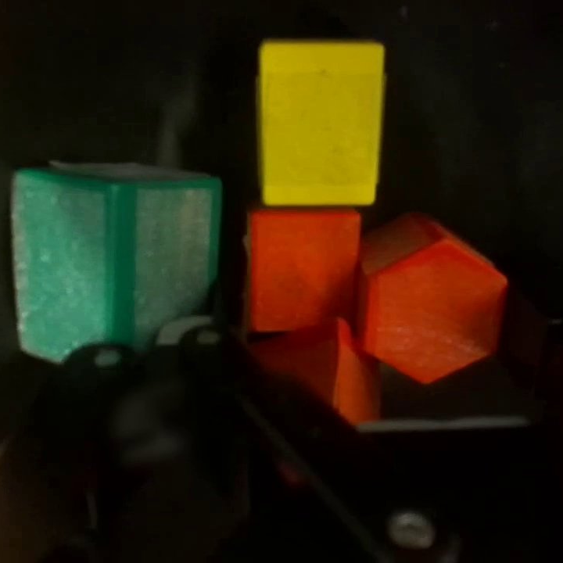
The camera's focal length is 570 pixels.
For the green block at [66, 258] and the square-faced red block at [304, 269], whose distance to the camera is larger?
square-faced red block
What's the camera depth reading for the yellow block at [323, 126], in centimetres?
13.0
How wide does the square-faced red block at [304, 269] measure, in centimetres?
2.8
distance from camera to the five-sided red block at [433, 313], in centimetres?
14.3
